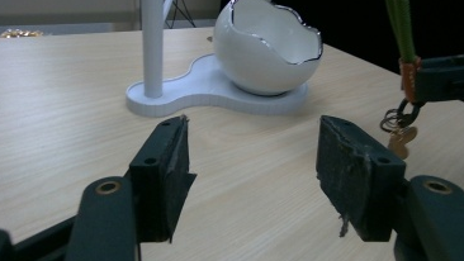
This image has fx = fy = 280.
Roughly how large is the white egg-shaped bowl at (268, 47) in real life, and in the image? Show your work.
Real span ≈ 12.5 cm
Edges: (215, 27), (315, 69)
Span in pixels = √((315 − 215)² + (69 − 27)²) = 108 px
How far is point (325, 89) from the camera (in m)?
0.423
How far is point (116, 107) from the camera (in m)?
0.297
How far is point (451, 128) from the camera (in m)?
0.376
